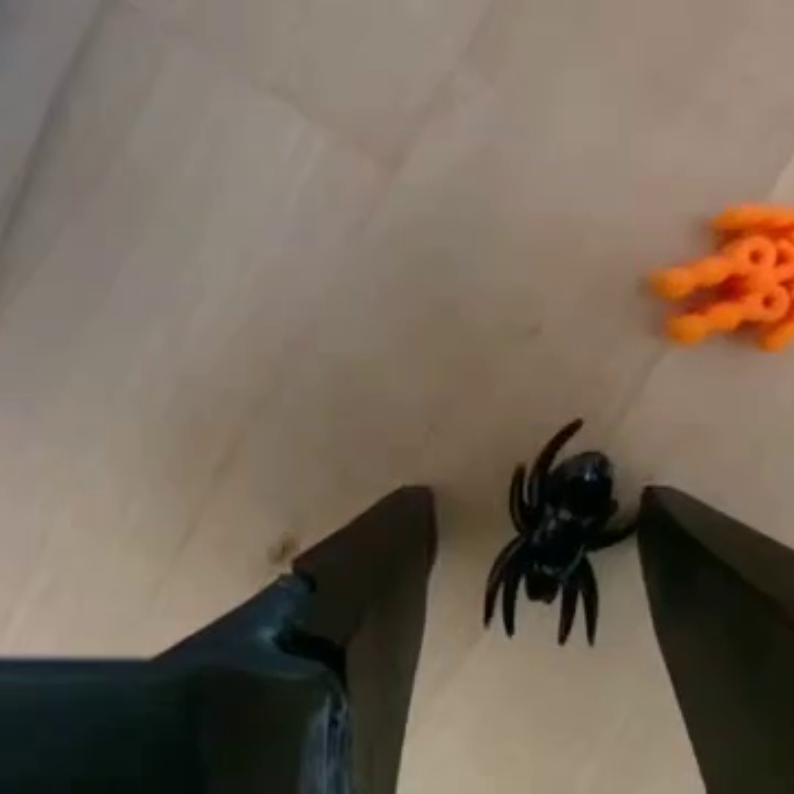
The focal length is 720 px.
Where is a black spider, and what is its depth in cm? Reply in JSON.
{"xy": [559, 497], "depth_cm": 10.5}
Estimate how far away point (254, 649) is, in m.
0.061
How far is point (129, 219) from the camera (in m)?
0.103
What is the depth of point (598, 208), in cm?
10.1
